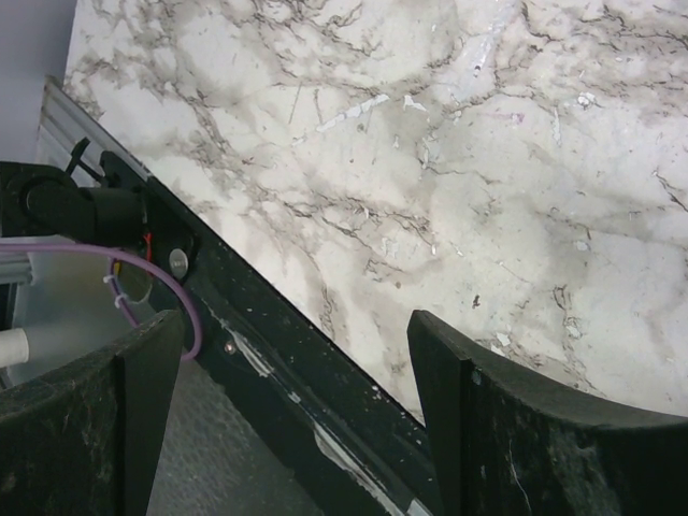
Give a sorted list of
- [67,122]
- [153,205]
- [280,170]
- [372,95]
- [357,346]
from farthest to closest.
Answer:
[67,122] → [153,205] → [280,170] → [357,346] → [372,95]

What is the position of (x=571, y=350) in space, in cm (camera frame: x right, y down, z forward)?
(12.1, 5.0, 25.6)

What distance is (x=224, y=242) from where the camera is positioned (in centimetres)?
41.9

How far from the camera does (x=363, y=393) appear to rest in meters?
0.340

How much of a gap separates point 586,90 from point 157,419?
0.803 feet

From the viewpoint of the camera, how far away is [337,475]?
359 mm

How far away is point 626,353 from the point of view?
0.241m

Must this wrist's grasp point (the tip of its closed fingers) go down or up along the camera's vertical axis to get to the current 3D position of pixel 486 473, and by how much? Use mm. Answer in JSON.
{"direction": "down", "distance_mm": 21}

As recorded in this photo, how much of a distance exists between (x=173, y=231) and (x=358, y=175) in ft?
0.729

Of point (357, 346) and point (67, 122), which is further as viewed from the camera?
point (67, 122)

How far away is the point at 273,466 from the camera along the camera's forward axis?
40.2 cm

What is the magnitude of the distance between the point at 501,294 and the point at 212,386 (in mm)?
296

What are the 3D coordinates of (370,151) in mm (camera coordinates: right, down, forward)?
(17, -73, 319)

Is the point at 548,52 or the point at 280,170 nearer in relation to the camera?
the point at 548,52

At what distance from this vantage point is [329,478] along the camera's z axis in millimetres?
363

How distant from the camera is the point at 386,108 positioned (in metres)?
0.308

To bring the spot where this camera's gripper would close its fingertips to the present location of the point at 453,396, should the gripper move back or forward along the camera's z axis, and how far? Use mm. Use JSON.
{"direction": "back", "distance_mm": 43}

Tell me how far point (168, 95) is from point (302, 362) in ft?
0.960

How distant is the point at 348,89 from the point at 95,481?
29.3 centimetres

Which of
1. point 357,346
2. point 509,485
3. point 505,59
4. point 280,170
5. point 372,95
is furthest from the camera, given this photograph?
point 280,170

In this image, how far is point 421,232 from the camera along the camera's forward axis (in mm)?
302

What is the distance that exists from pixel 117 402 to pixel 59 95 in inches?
25.42

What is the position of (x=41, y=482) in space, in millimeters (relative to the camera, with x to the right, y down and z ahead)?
(-46, 34, 67)

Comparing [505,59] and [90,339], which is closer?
[505,59]

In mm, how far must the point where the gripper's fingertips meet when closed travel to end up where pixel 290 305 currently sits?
232

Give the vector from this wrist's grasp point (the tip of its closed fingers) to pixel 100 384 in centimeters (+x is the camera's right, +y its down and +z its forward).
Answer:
(-3.1, 0.5, -6.1)

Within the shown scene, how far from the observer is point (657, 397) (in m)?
0.235
